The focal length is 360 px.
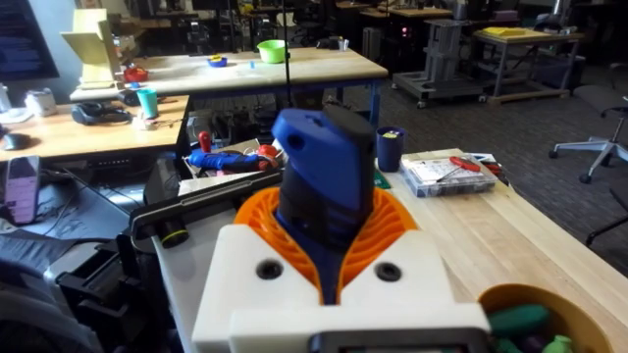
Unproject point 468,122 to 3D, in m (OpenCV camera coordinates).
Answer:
(1.407, -0.463, 3.360)

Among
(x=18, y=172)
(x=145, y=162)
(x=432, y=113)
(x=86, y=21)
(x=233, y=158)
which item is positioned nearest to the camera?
(x=18, y=172)

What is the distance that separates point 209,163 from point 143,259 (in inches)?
32.12

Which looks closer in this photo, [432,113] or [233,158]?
[233,158]

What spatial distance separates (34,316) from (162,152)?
1064 mm

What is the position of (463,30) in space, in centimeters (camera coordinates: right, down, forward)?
(160.9, -155.9, 396.9)

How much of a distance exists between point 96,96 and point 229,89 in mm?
668

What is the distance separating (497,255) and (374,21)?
5076mm

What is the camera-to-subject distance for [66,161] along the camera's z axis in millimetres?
1294

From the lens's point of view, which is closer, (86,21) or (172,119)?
(172,119)

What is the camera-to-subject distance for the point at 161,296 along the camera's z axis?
300 mm

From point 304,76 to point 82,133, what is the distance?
1221 millimetres

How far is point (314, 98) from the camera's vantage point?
2.701 meters

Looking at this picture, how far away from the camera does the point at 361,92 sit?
3.976 metres

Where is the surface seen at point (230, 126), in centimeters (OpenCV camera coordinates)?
(-59.9, -30.2, 244.1)

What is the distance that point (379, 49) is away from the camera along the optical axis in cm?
495.3

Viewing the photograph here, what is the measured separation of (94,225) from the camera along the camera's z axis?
72.5 cm

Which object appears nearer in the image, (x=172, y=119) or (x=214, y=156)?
(x=214, y=156)

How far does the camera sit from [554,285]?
0.578 meters

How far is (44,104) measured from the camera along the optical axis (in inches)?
63.26

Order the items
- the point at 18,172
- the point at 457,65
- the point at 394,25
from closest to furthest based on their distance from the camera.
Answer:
the point at 18,172, the point at 457,65, the point at 394,25

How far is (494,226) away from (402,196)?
196 millimetres

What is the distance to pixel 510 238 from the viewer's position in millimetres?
683
